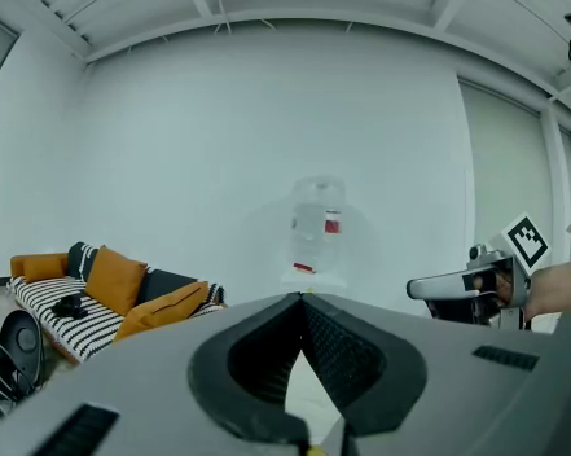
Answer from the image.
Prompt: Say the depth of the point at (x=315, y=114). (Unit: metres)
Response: 1.163 m.

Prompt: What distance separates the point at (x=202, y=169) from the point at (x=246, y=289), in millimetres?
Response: 862 mm.

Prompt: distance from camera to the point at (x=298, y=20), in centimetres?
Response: 115.9 cm.

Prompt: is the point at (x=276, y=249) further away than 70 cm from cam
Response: Yep.

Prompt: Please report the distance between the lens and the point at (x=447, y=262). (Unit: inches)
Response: 42.2 in.

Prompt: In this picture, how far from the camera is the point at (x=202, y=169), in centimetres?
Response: 127.2 cm.

